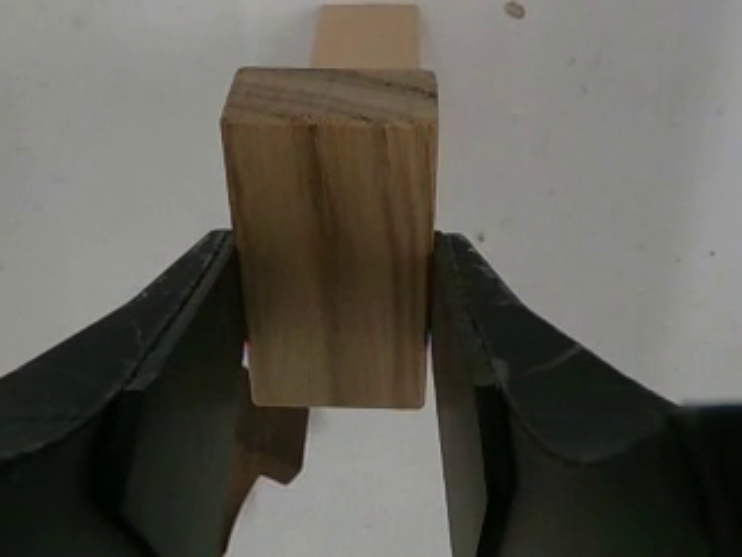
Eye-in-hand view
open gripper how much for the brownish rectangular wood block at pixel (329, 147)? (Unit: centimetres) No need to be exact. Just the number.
3
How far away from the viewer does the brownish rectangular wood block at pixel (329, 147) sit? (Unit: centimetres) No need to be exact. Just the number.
12
